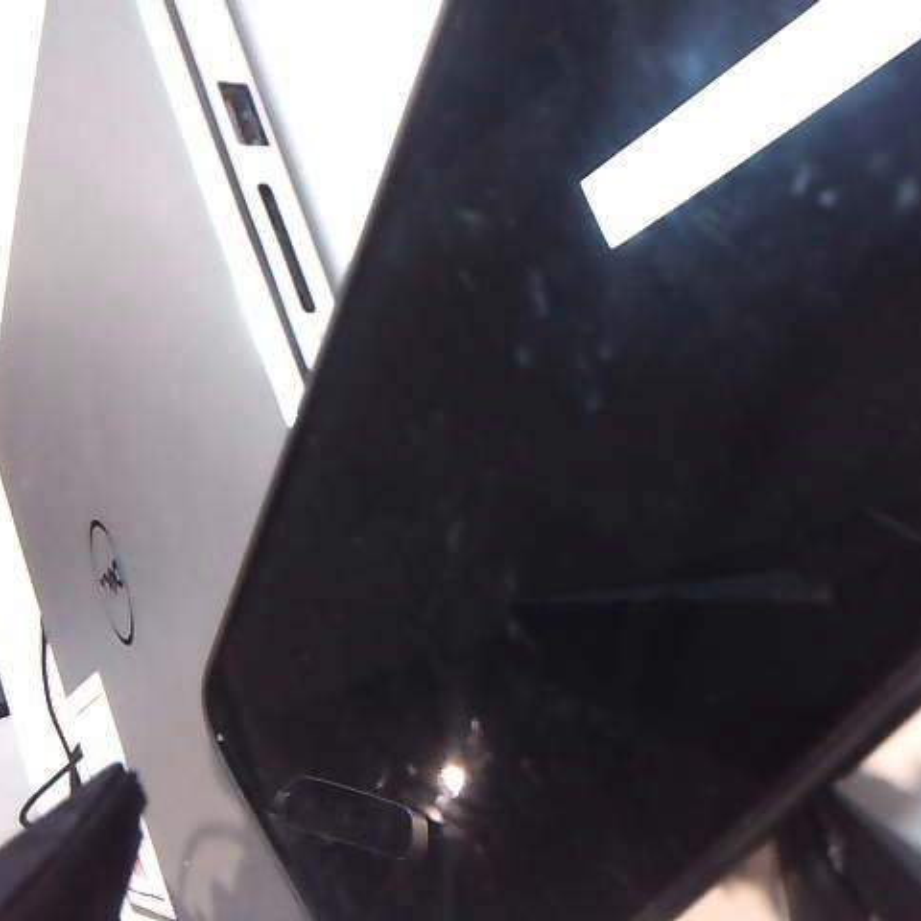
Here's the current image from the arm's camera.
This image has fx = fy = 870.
What's the planar correction from the current tool axis to the laptop near (730,384)?
A. left: 2.5 cm, up: 4.7 cm B. right: 2.5 cm, up: 4.7 cm C. right: 2.5 cm, down: 4.7 cm D. left: 2.5 cm, down: 4.7 cm
B. right: 2.5 cm, up: 4.7 cm
Along the gripper's forward direction, how far do the fingertips have left to the laptop near (730,384), in centimetres?
0.8 cm
